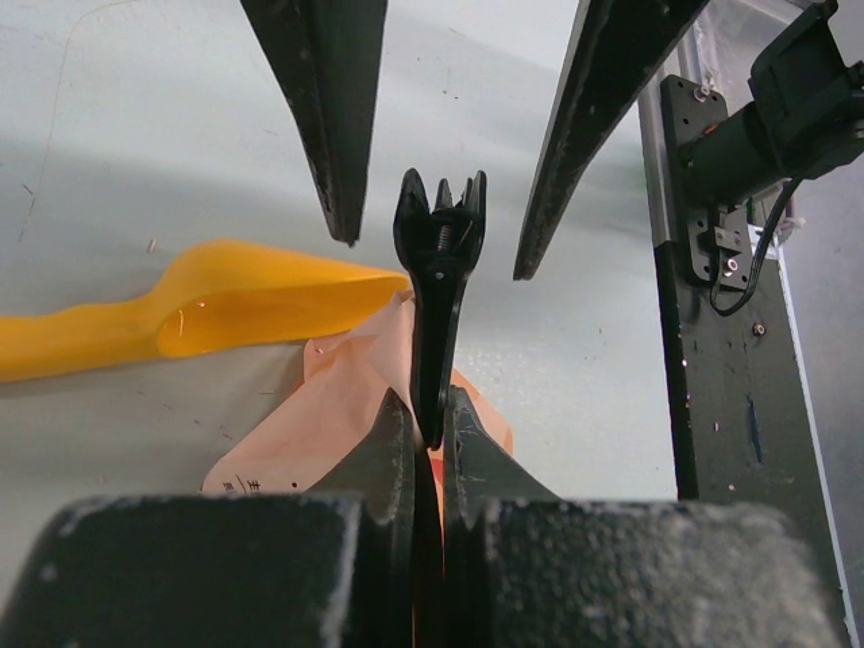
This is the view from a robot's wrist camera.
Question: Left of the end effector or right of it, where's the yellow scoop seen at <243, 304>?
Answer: left

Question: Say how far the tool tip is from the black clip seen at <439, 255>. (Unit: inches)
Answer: 1.5 inches

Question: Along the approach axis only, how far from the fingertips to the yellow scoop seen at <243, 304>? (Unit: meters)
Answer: 0.082 meters

